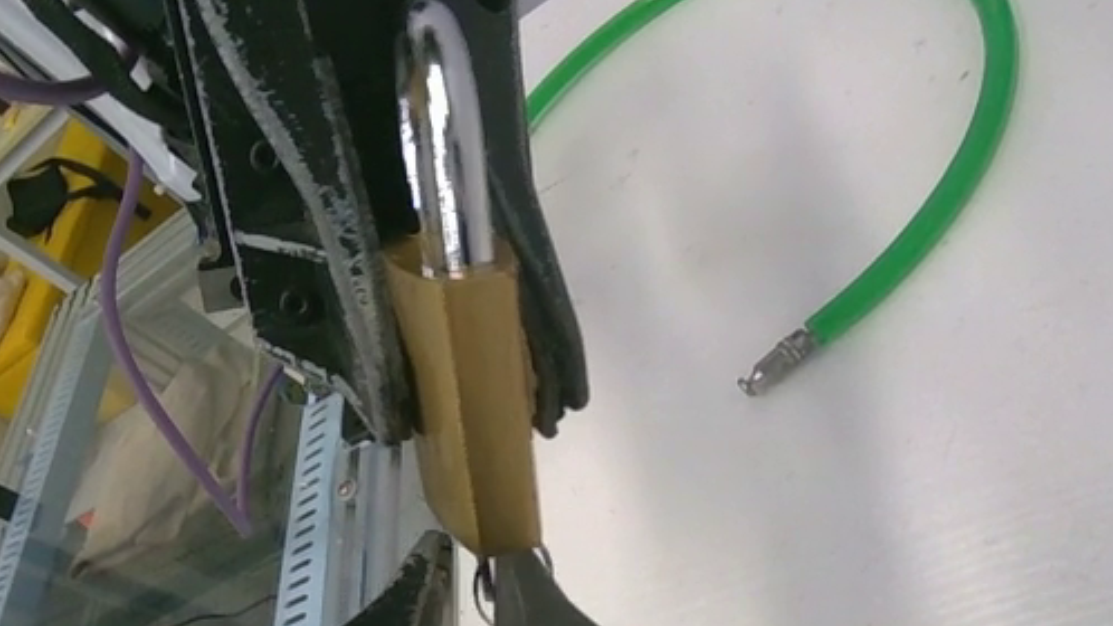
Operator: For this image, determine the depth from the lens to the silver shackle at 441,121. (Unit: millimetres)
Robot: 110 mm.
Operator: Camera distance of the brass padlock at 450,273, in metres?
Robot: 0.109 m.
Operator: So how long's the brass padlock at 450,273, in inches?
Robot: 2.9 in.
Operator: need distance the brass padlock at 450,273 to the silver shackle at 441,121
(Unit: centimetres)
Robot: 2.0 cm.
